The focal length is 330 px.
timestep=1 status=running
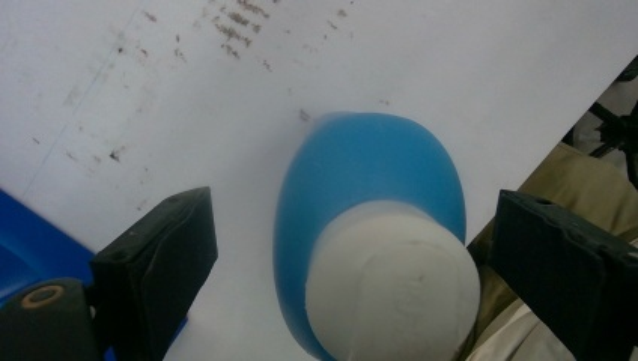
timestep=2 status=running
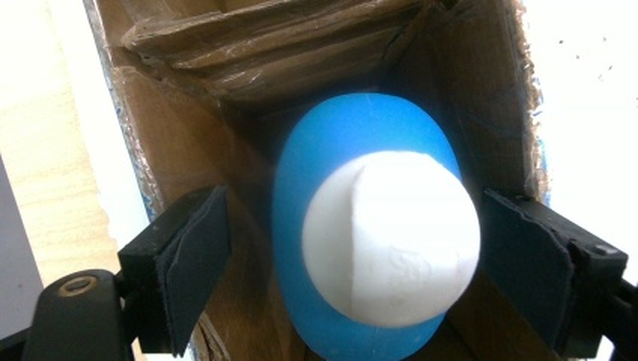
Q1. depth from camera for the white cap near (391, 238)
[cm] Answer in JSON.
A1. {"value_cm": 5.2}

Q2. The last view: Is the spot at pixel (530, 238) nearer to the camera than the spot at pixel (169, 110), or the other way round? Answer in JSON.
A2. {"value": "spot at pixel (530, 238)"}

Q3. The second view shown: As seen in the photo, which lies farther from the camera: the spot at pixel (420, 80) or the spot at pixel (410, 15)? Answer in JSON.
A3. {"value": "spot at pixel (420, 80)"}

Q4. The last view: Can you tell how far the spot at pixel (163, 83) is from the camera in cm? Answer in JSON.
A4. {"value_cm": 10.4}

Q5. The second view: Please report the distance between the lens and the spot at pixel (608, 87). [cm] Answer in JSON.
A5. {"value_cm": 24.4}

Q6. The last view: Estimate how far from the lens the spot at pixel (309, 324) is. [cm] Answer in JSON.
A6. {"value_cm": 8.9}

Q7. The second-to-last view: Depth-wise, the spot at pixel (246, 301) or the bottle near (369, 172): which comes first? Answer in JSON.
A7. {"value": "bottle near (369, 172)"}

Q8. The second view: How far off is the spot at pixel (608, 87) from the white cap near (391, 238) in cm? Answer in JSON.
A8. {"value_cm": 29.3}

